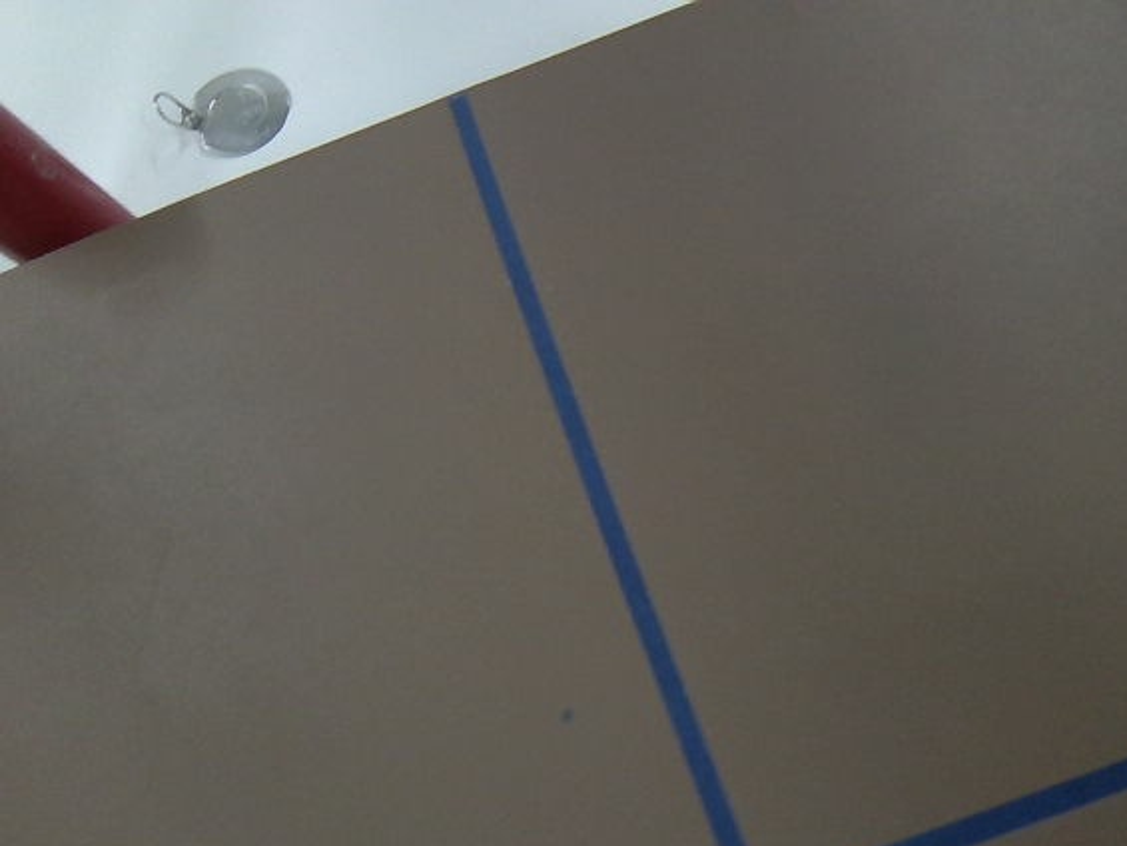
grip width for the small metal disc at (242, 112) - 7 cm.
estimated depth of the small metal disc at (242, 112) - 58 cm.
